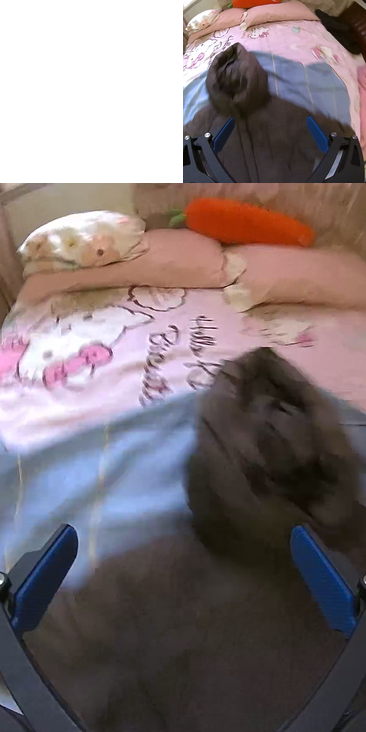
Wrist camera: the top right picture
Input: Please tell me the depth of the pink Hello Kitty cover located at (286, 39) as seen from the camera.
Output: About 48.2cm from the camera.
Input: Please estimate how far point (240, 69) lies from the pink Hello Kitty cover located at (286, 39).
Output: I get 36.3cm.
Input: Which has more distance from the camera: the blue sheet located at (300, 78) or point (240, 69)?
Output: The blue sheet located at (300, 78) is the farther one.
